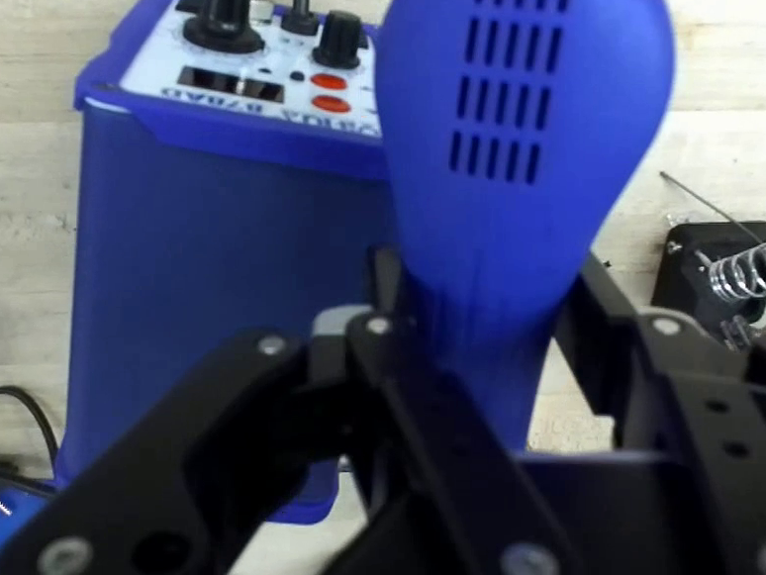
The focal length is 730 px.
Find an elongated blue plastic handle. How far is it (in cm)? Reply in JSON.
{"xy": [527, 39], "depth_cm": 12.0}
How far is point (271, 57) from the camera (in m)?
0.24
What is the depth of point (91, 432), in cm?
23.5
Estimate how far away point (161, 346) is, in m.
0.22
